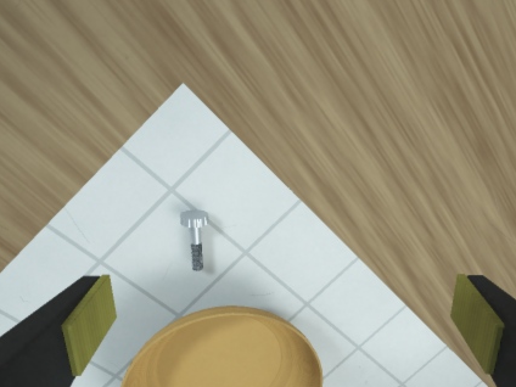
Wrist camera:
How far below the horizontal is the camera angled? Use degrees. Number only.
69
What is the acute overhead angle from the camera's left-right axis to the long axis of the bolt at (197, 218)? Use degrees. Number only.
90
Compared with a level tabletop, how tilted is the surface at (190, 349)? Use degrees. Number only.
0
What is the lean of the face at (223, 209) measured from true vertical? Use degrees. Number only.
90
